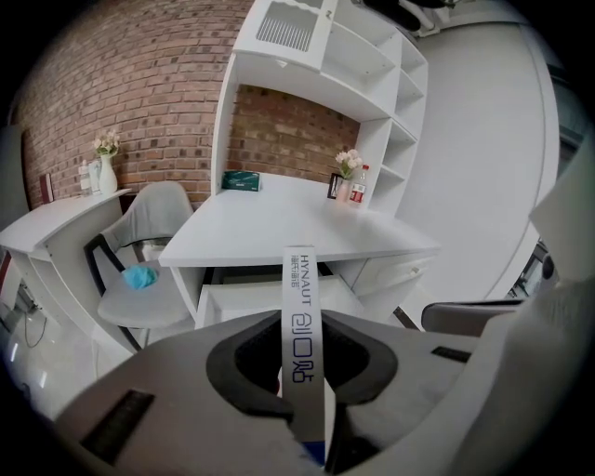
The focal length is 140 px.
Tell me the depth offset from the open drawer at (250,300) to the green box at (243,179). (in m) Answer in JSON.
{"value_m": 0.255}
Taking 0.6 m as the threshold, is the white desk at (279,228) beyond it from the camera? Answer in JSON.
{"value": false}
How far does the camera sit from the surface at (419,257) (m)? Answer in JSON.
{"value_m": 0.413}
